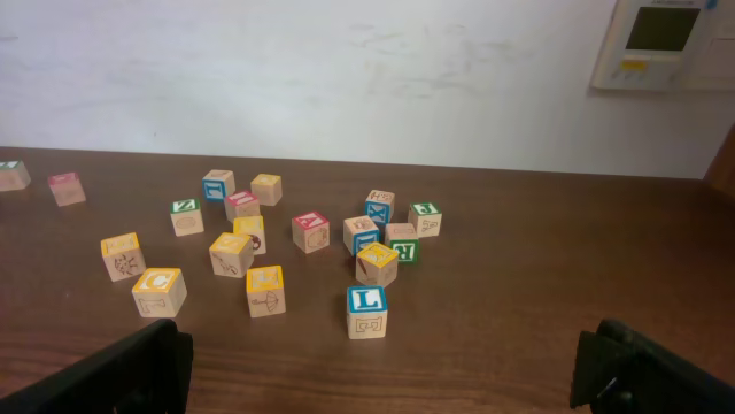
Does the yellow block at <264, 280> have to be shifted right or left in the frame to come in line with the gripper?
right
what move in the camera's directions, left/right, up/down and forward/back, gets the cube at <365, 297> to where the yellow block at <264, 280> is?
8.8 centimeters to the left, 1.1 centimeters up, 1.4 centimeters forward
